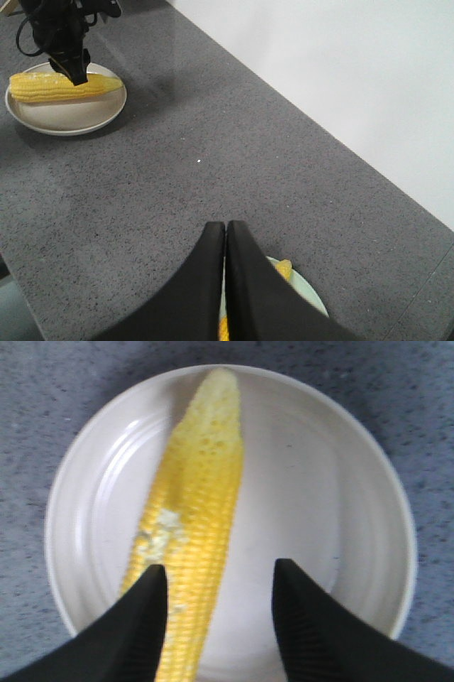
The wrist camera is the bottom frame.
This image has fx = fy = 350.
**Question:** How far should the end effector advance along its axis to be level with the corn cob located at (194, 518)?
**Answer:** 4.7 cm

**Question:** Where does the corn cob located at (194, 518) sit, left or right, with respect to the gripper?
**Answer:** Left

